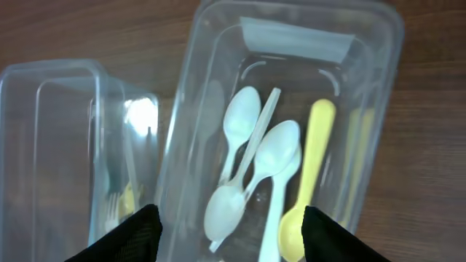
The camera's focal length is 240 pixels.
Could you estimate how far the white plastic spoon located at x=243, y=110 is from the fingertips of the gripper, in millimetres?

~171 millimeters.

